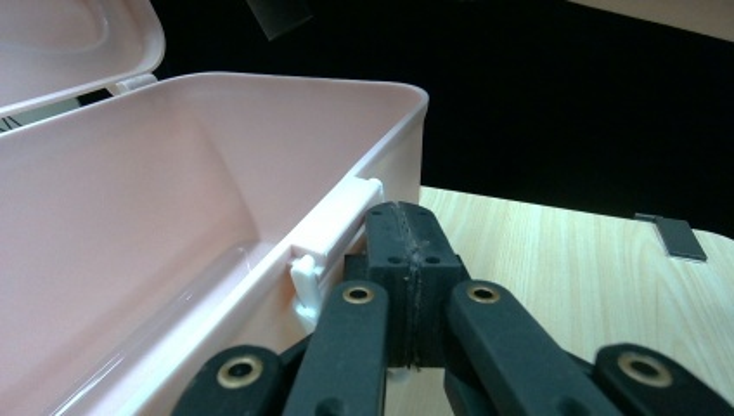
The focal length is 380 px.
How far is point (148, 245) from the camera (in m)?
0.23
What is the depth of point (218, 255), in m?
0.28
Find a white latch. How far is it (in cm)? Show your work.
Pixel: (328, 233)
Edges: (294, 230), (342, 255)
Span in pixels = sqrt((342 - 294)^2 + (255 - 230)^2) = 54 px
Real span ≈ 1.2 cm
Depth = focal length * real span / span in pixels = 380 * 1.2 / 54 = 8.4 cm
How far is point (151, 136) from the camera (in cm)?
21.9
